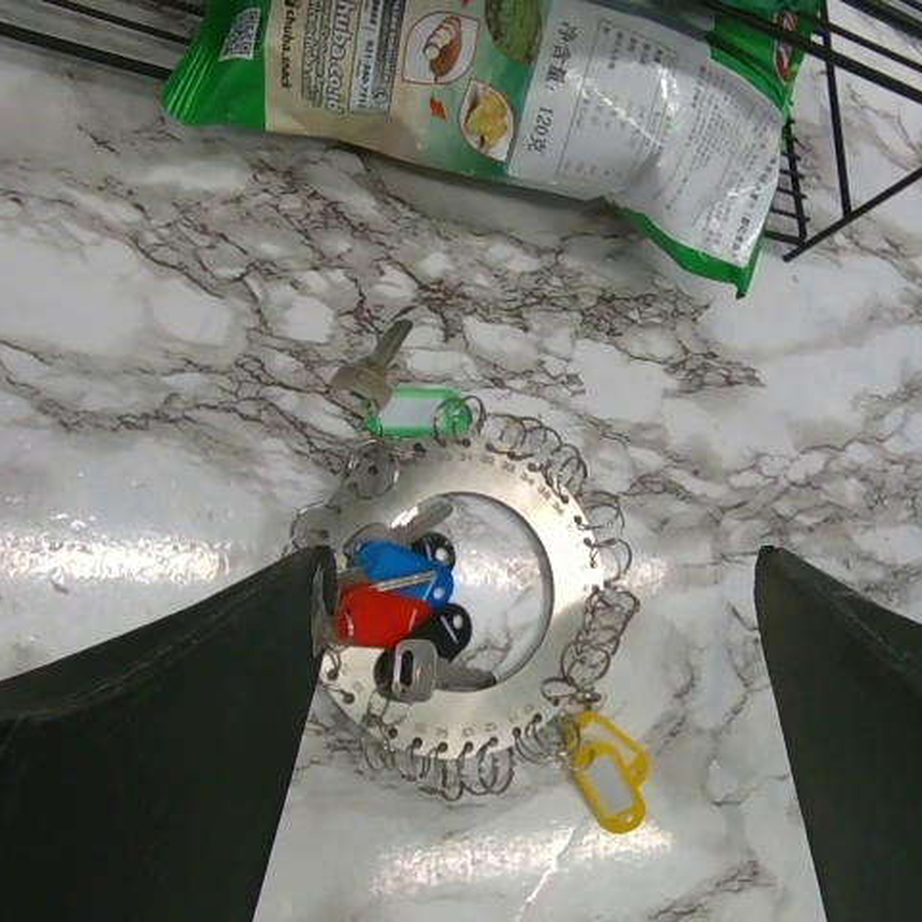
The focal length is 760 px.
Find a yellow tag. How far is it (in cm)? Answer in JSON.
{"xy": [617, 805], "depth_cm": 34.7}
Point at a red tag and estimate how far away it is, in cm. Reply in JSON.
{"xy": [373, 619], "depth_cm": 29.5}
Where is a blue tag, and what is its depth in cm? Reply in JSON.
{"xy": [383, 561], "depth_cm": 30.5}
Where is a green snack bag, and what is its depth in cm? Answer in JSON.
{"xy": [652, 114], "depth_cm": 31.1}
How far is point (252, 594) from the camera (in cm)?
11.6
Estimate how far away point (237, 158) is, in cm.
32.4
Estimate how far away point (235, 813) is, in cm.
10.7
